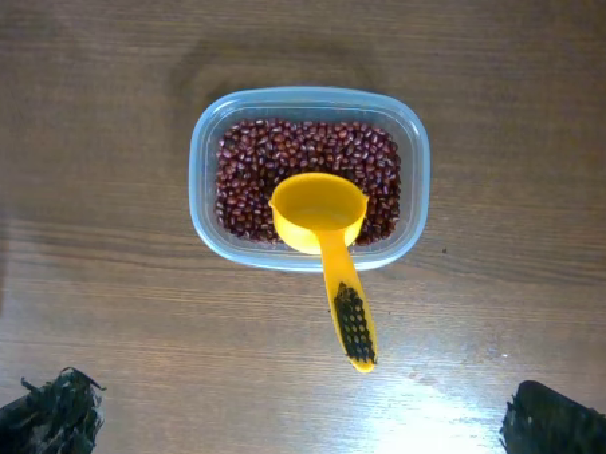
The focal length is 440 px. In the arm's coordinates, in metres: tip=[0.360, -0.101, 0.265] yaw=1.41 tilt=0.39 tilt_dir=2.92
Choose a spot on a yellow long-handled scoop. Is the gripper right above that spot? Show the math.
Yellow long-handled scoop: pixel (321, 213)
Where the gripper would land: (299, 269)
Gap right in the picture: about 0.014 m
Gap up in the picture: about 0.045 m
Picture right, in the arm's axes = (cos(yaw), sin(yaw)) = (cos(1.41), sin(1.41)) = (0.160, 0.987)
Picture up, in the arm's axes = (-sin(yaw), cos(yaw)) = (-0.987, 0.160)
Move = gap right * picture right + gap up * picture up = 0.014 * (0.160, 0.987) + 0.045 * (-0.987, 0.160) = (-0.042, 0.021) m
New position = tip + move = (0.360, -0.101) + (-0.042, 0.021) = (0.318, -0.080) m
Length of the move = sqrt((-0.042)^2 + 0.021^2) = 0.047 m
Lined up (within 0.02 m)? 0.047 >= 0.02, so no
